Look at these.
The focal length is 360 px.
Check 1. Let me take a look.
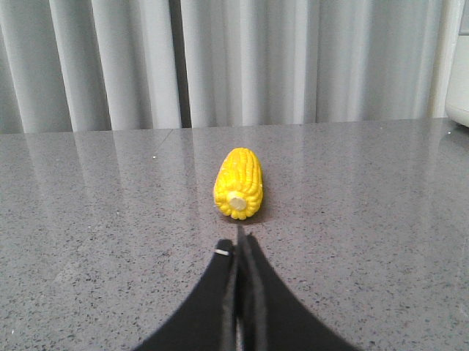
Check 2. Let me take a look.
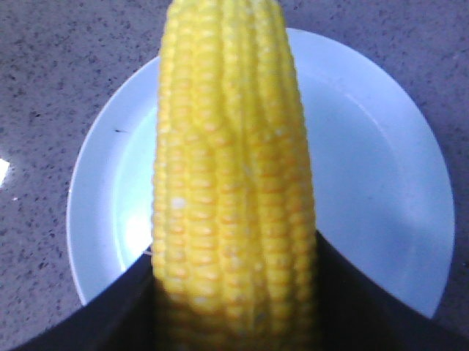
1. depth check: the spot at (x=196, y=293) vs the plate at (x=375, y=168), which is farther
the plate at (x=375, y=168)
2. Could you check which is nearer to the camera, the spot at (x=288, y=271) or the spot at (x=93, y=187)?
the spot at (x=288, y=271)
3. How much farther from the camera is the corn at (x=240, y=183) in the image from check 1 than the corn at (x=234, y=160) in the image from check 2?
0.270 meters
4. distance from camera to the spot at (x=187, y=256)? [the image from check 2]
around 0.082 meters
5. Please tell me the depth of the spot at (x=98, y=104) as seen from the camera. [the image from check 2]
around 0.219 meters
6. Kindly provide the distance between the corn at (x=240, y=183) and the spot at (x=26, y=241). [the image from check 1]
around 0.212 meters
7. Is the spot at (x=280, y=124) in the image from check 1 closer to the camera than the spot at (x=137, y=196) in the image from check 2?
no
